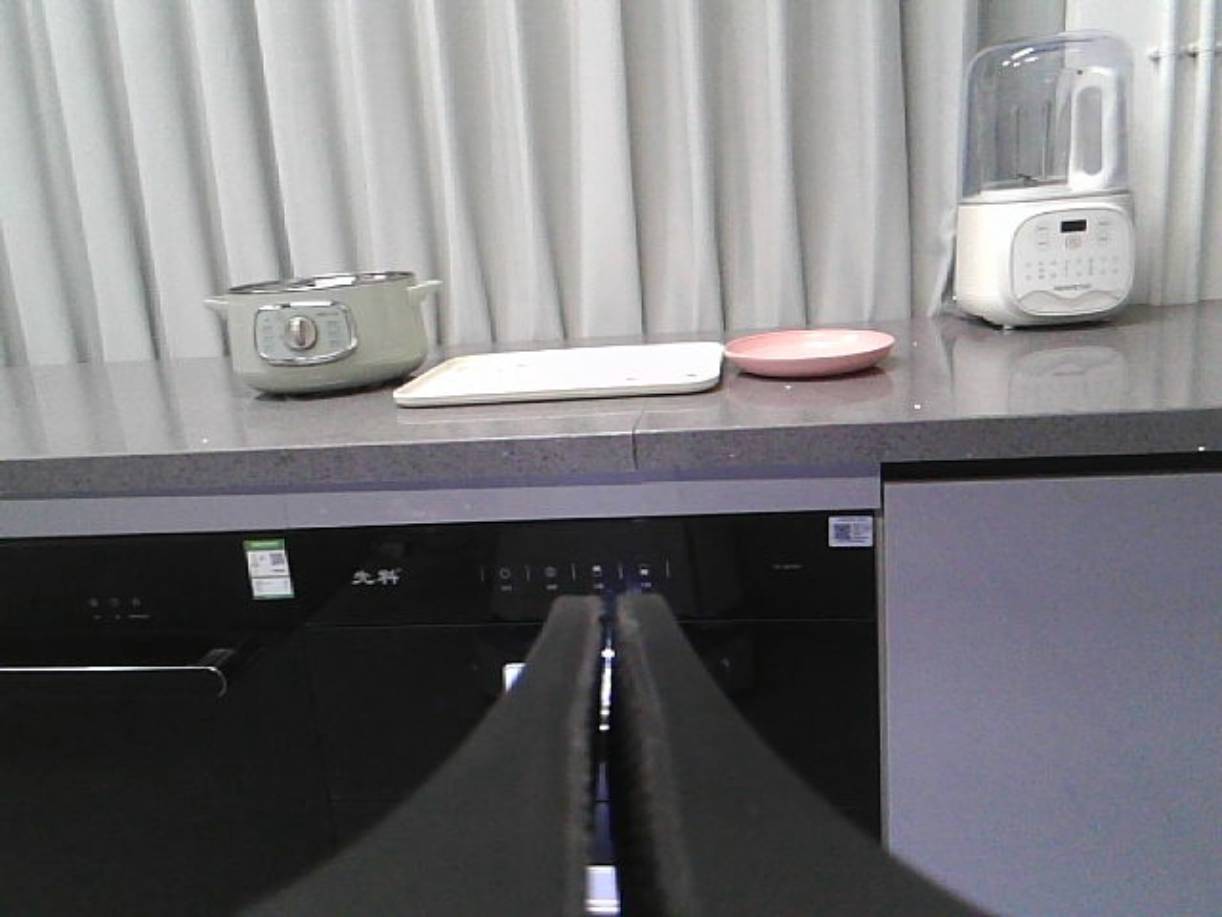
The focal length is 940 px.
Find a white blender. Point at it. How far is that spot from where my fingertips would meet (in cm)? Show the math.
Where the fingertips would meet: pixel (609, 665), depth ≈ 12.0 cm
White blender: pixel (1049, 182), depth ≈ 126.5 cm
Ahead = object depth - fingertip depth = 126.5 - 12.0 = 114.5 cm
Right of the fingertips ≈ 58.4 cm
Down from the fingertips ≈ -35.8 cm
Distance = sqrt(ahead^2 + right^2 + down^2) = sqrt(114.5^2 + 58.4^2 + (-35.8)^2) = 133.4 cm
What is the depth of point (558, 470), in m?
0.914
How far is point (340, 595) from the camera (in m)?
0.997
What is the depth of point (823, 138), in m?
1.426
